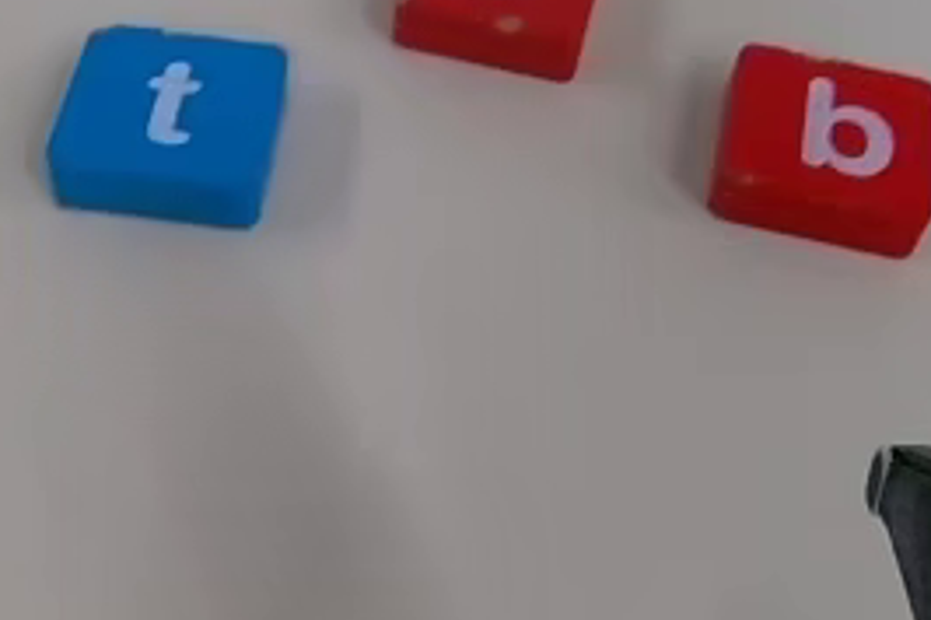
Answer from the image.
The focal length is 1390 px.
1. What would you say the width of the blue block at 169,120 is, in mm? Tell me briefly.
In reality, the blue block at 169,120 is 33 mm wide.
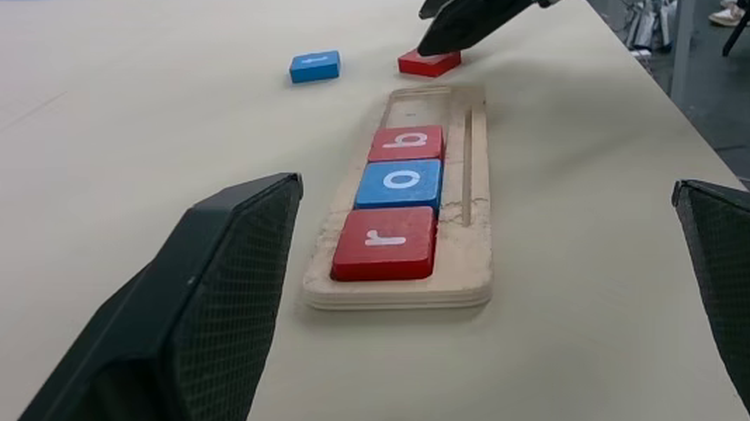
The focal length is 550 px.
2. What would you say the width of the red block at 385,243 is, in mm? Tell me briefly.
In reality, the red block at 385,243 is 31 mm wide.
